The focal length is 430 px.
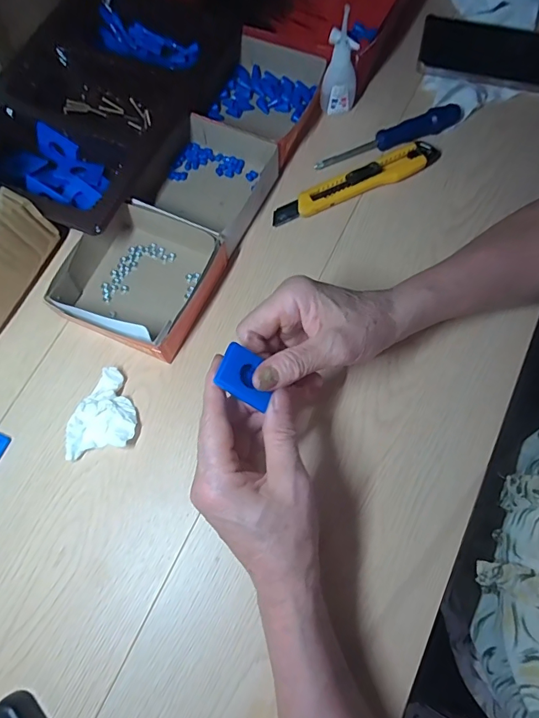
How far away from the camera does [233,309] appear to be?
1.328 ft

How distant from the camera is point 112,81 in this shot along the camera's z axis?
1.629 ft

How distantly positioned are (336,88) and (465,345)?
288mm

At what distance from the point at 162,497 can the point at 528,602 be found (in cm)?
27.3

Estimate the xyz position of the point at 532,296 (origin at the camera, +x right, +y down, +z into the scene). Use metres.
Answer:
(0.225, -0.051, 0.371)

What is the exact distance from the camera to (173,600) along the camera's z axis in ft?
1.002

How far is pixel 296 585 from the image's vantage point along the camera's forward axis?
245mm

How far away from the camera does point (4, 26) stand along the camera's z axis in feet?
1.540

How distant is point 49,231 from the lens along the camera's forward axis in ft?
1.372

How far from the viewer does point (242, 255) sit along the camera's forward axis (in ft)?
1.402

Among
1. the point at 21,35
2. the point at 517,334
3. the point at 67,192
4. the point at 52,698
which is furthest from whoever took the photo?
the point at 21,35

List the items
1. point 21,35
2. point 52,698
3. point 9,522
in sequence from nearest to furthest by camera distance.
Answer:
point 52,698 → point 9,522 → point 21,35

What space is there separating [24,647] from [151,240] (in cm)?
35.8

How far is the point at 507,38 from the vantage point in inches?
20.15

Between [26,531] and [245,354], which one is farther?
[26,531]

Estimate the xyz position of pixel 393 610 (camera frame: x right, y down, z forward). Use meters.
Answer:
(0.094, 0.191, 0.304)

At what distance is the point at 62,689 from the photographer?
0.290m

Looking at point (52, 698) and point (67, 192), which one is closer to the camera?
point (52, 698)

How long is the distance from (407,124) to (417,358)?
0.245 meters

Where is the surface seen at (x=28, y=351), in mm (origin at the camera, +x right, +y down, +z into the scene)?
(-218, -4, 400)

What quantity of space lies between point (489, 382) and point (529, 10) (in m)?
0.423

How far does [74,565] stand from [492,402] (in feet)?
1.199

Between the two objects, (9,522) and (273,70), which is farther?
(273,70)
